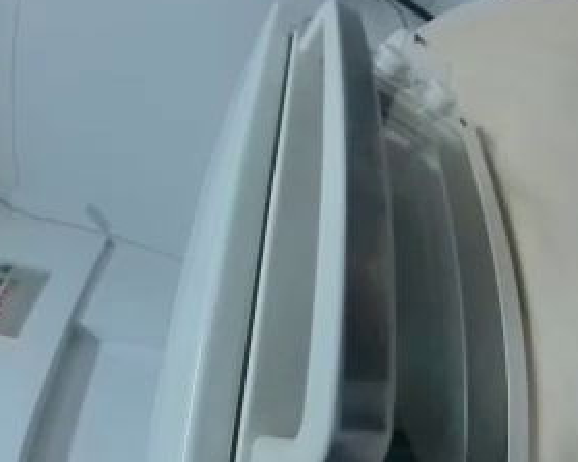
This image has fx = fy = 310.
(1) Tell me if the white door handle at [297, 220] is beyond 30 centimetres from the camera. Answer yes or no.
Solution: no
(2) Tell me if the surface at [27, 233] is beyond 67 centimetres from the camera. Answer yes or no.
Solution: yes
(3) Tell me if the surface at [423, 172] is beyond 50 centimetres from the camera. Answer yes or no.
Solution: no
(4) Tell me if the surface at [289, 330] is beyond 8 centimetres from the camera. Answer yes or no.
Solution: yes
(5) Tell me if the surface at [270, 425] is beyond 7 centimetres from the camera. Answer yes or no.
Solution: yes
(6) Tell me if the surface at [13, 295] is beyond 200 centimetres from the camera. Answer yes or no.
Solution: no
